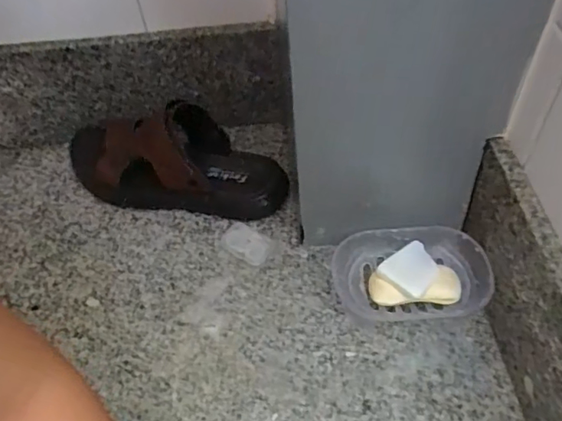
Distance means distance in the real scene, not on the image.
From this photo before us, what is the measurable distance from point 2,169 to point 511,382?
662 millimetres

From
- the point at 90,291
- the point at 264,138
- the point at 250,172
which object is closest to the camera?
the point at 90,291

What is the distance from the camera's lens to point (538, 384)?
1.441ft

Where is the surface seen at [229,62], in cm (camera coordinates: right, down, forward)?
(-6.5, -18.7, 65.5)

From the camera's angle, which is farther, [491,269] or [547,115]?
[491,269]

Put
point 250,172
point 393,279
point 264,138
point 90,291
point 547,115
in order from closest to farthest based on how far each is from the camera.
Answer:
point 547,115, point 393,279, point 90,291, point 250,172, point 264,138

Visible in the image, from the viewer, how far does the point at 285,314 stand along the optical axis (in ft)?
1.808

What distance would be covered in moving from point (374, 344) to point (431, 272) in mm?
92

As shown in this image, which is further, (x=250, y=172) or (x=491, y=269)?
(x=250, y=172)

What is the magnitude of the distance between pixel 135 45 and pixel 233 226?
0.816 feet

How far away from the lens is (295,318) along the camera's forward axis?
548mm

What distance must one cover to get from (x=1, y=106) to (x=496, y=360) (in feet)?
2.152

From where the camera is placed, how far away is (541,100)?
0.434 m

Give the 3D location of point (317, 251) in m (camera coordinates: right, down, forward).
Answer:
(0.042, 0.047, 0.596)

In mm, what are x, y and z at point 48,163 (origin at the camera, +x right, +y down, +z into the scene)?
(-313, -63, 697)

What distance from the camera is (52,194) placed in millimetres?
664

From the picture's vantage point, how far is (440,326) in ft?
1.755

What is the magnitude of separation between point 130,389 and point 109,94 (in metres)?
0.365

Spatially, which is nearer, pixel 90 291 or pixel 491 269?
pixel 491 269

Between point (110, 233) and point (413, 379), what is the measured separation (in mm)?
382

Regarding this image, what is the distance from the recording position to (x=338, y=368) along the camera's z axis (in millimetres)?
510

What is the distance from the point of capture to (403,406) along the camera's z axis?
1.591 feet

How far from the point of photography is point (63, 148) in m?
0.709
